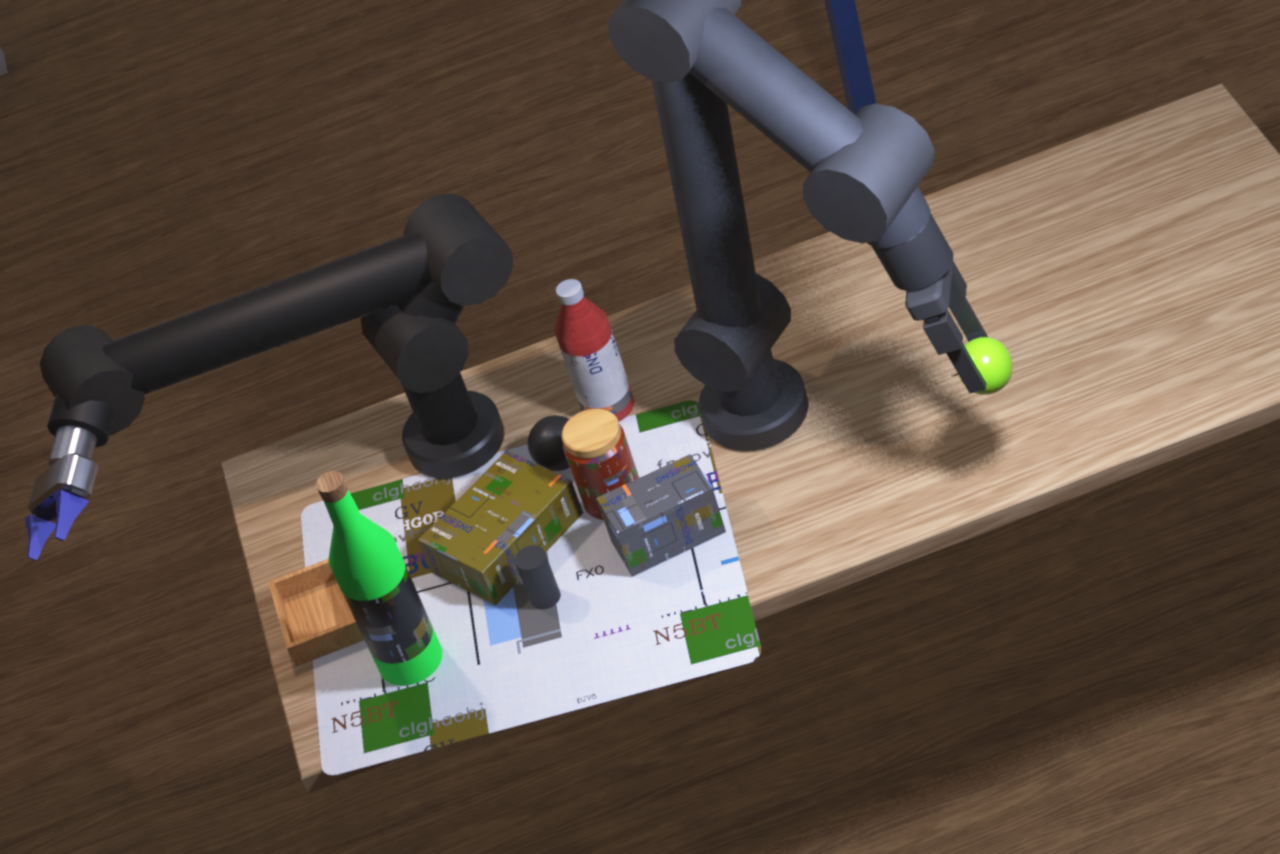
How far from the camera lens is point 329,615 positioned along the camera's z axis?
3.057 meters

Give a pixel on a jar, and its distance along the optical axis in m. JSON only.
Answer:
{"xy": [597, 456], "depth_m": 2.989}

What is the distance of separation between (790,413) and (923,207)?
44.8 cm

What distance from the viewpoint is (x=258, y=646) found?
4.038m

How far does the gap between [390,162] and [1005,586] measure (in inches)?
62.61

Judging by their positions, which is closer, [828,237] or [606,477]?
[606,477]

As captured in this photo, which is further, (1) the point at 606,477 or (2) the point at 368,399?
(2) the point at 368,399

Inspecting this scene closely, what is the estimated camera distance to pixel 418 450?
3.169 m

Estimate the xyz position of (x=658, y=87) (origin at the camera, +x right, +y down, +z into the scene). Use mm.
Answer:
(19, -353, 2733)

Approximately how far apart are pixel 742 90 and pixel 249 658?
5.538 ft

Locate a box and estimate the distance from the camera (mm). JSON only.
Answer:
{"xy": [499, 525], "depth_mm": 3017}

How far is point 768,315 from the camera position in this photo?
300.7 centimetres

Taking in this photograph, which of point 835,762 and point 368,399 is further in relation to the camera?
point 368,399

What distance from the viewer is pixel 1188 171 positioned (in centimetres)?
325.6

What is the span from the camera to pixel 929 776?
141.04 inches

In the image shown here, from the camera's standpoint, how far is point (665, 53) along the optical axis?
265.9 centimetres

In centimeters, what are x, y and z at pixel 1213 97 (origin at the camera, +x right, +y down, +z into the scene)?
(73.0, -41.9, 334.1)

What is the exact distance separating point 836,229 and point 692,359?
38.6 centimetres

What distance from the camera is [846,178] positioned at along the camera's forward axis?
8.602 ft
